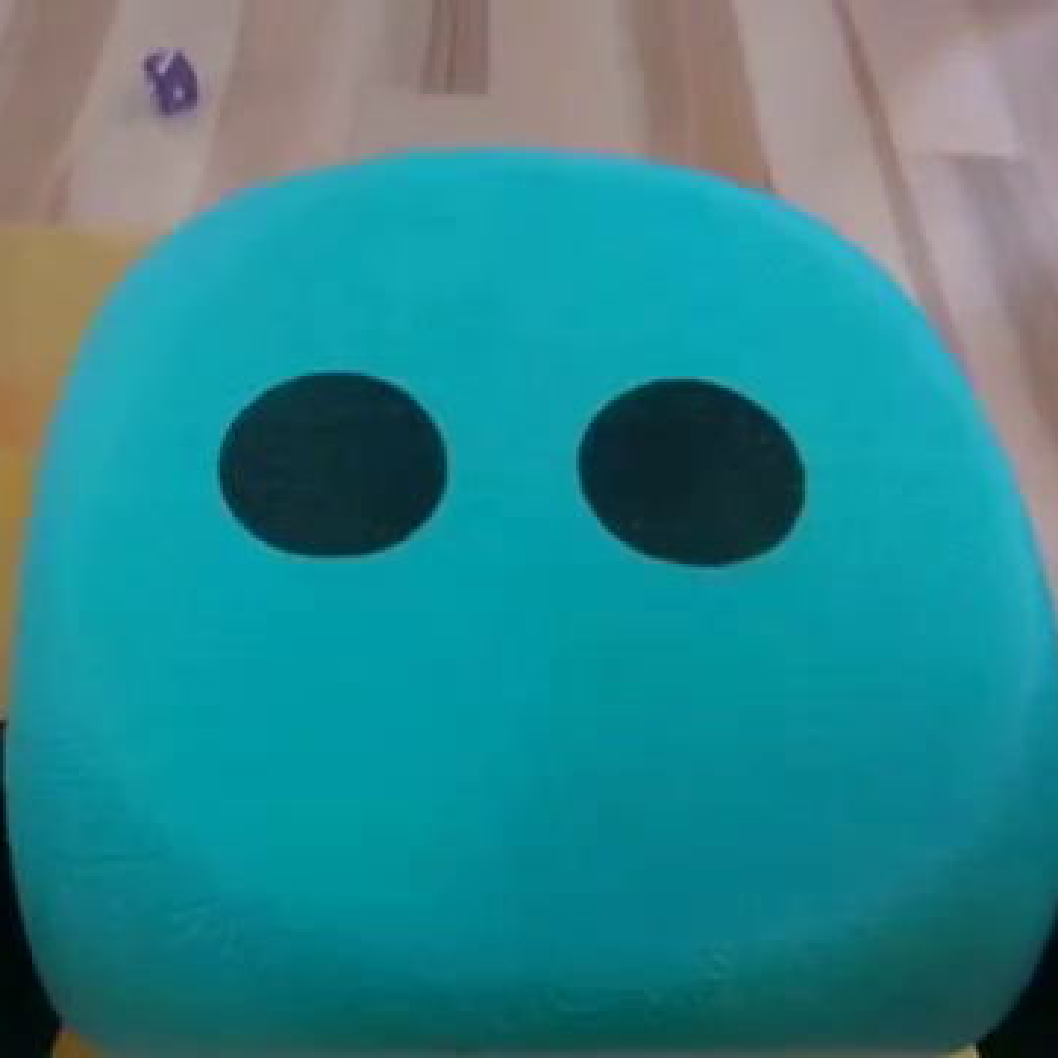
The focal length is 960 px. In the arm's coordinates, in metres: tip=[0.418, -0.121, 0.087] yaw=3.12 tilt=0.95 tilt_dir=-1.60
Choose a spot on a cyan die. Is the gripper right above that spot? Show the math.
Cyan die: at (542, 615)
Where the gripper would land: (501, 703)
Error right in the image: about -0.001 m
Error up in the image: about -0.011 m (as if seen from straight overhead; perspective puts the point's pixel above the landing spot)
Image right, in the arm's axes = (cos(yaw), sin(yaw)) = (cos(3.12), sin(3.12)) = (-1.000, 0.022)
Image up, in the arm's axes = (-sin(yaw), cos(yaw)) = (-0.022, -1.000)
Move = error right * image right + error up * image up = -0.001 * (-1.000, 0.022) + (-0.011) * (-0.022, -1.000) = (0.001, 0.011) m
Target = tip + move = (0.418, -0.121) + (0.001, 0.011) = (0.419, -0.110) m
Length of the move = sqrt(0.001^2 + 0.011^2) = 0.011 m
Lined up (within 0.02 m)? 0.011 < 0.02, so yes
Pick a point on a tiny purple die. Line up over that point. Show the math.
Tiny purple die: at (168, 83)
Where the gripper would land: (501, 703)
Error right in the image: about -0.088 m
Error up in the image: about 0.244 m
Image right, in the arm's axes = (cos(yaw), sin(yaw)) = (cos(3.12), sin(3.12)) = (-1.000, 0.022)
Image up, in the arm's axes = (-sin(yaw), cos(yaw)) = (-0.022, -1.000)
Move = error right * image right + error up * image up = -0.088 * (-1.000, 0.022) + 0.244 * (-0.022, -1.000) = (0.083, -0.246) m
Target = tip + move = (0.418, -0.121) + (0.083, -0.246) = (0.501, -0.367) m
Length of the move = sqrt(0.083^2 + (-0.246)^2) = 0.260 m
Lined up already (within 0.02 m)? 0.260 >= 0.02, so no
